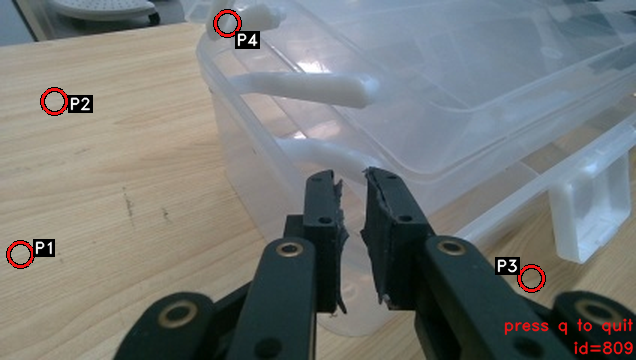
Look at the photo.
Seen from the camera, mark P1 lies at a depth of 198 mm.
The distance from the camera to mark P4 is 175 mm.
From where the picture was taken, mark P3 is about 227 mm away.
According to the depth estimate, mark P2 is 297 mm from the camera.
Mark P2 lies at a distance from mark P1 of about 165 mm.
